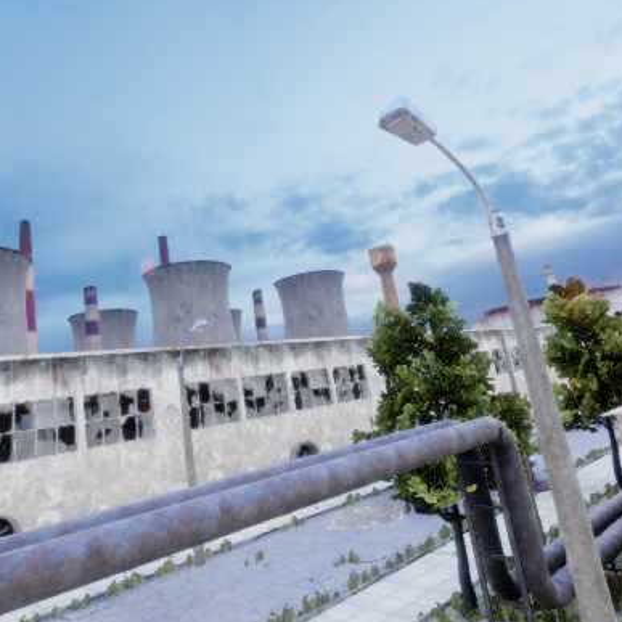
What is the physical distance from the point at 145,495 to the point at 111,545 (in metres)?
22.0

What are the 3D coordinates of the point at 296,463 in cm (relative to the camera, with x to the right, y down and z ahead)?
(-33, 285, 987)

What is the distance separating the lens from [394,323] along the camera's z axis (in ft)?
53.9

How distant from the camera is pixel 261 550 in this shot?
23.8 metres

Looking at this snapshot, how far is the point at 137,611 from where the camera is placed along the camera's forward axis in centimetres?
1842

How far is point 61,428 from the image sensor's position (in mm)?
40817

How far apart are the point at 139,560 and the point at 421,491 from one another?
32.2 ft

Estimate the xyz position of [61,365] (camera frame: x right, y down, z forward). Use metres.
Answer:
(-12.30, 2.70, 24.47)

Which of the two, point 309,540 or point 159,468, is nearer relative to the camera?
point 309,540

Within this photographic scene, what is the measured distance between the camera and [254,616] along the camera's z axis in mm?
16867

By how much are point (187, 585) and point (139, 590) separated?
78.2 inches

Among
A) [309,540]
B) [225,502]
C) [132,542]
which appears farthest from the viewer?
[309,540]

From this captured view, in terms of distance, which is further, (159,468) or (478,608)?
(159,468)

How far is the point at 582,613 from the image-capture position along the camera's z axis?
7.64 m

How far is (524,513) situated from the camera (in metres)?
13.1

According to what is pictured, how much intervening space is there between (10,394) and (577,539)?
23.0 meters

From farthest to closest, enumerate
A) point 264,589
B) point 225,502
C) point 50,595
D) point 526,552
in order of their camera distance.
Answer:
point 264,589 > point 526,552 > point 225,502 > point 50,595

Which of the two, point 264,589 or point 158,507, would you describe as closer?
point 158,507

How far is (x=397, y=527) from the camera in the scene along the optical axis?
24.6 metres

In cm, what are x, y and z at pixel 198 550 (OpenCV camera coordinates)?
(-501, 1036, 2272)

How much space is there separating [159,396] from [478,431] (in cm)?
1974

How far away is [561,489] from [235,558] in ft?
61.6

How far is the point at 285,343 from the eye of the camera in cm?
3464
